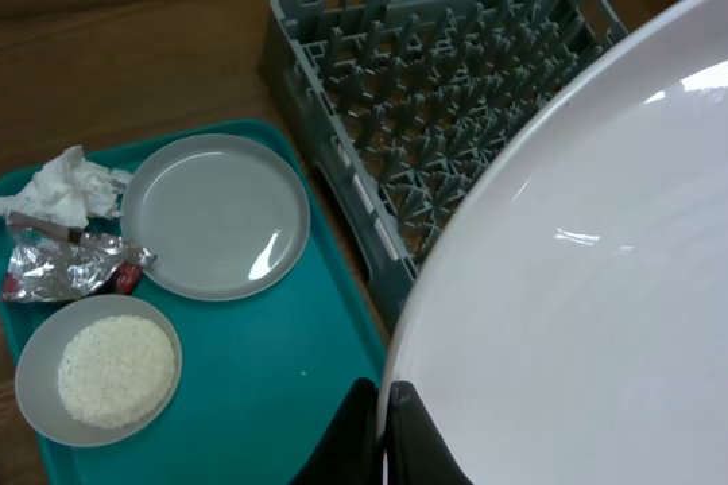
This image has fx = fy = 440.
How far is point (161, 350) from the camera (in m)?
0.402
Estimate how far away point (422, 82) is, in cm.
60.0
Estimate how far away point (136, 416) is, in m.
0.382
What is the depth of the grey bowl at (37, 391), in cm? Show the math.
True size ≈ 12.2 cm
Edge pixels: (75, 303), (121, 440)
Size in pixels = √((121 - 75)² + (440 - 303)²) = 145 px
Depth = focal length · true size / size in pixels = 440 · 12.2 / 145 = 37.0 cm
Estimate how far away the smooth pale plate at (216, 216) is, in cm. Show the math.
True size ≈ 18.5 cm
Edge pixels: (123, 217), (309, 217)
Size in pixels = 309 - 123 = 186 px
Depth = focal length · true size / size in pixels = 440 · 18.5 / 186 = 43.8 cm
